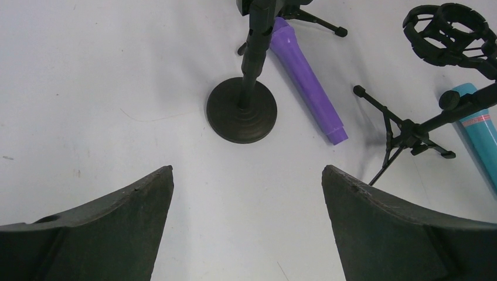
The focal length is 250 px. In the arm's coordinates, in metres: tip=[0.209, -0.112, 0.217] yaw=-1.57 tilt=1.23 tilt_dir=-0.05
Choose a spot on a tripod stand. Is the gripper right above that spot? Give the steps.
Tripod stand: pixel (459, 106)
Spot straight below the gripper: (230, 207)
Gap right in the image ≈ 0.242 m
Gap up in the image ≈ 0.094 m
Image right, in the arm's axes = (cos(yaw), sin(yaw)) = (cos(-1.57), sin(-1.57)) = (0.001, -1.000)
Image up, in the arm's axes = (-sin(yaw), cos(yaw)) = (1.000, 0.001)
Move = gap right × image right + gap up × image up = 0.242 × (0.001, -1.000) + 0.094 × (1.000, 0.001) = (0.094, -0.242) m
New position = tip + move = (0.209, -0.112) + (0.094, -0.242) = (0.303, -0.354) m
Distance to move = √(0.094² + (-0.242)²) = 0.260 m
Lined up (within 0.02 m)? 0.260 ≥ 0.02, so no
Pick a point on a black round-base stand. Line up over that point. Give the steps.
Black round-base stand: pixel (242, 126)
Spot straight below the gripper: (230, 207)
Gap right in the image ≈ 0.015 m
Gap up in the image ≈ 0.116 m
Image right, in the arm's axes = (cos(yaw), sin(yaw)) = (cos(-1.57), sin(-1.57)) = (0.001, -1.000)
Image up, in the arm's axes = (-sin(yaw), cos(yaw)) = (1.000, 0.001)
Move = gap right × image right + gap up × image up = 0.015 × (0.001, -1.000) + 0.116 × (1.000, 0.001) = (0.116, -0.015) m
New position = tip + move = (0.209, -0.112) + (0.116, -0.015) = (0.325, -0.127) m
Distance to move = √(0.116² + (-0.015)²) = 0.117 m
Lined up already (within 0.02 m)? 0.117 ≥ 0.02, so no
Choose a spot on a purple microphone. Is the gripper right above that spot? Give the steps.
Purple microphone: pixel (285, 48)
Spot straight below the gripper: (230, 207)
Gap right in the image ≈ 0.084 m
Gap up in the image ≈ 0.250 m
Image right, in the arm's axes = (cos(yaw), sin(yaw)) = (cos(-1.57), sin(-1.57)) = (0.001, -1.000)
Image up, in the arm's axes = (-sin(yaw), cos(yaw)) = (1.000, 0.001)
Move = gap right × image right + gap up × image up = 0.084 × (0.001, -1.000) + 0.250 × (1.000, 0.001) = (0.250, -0.084) m
New position = tip + move = (0.209, -0.112) + (0.250, -0.084) = (0.459, -0.196) m
Distance to move = √(0.250² + (-0.084)²) = 0.264 m
Lined up (within 0.02 m)? 0.264 ≥ 0.02, so no
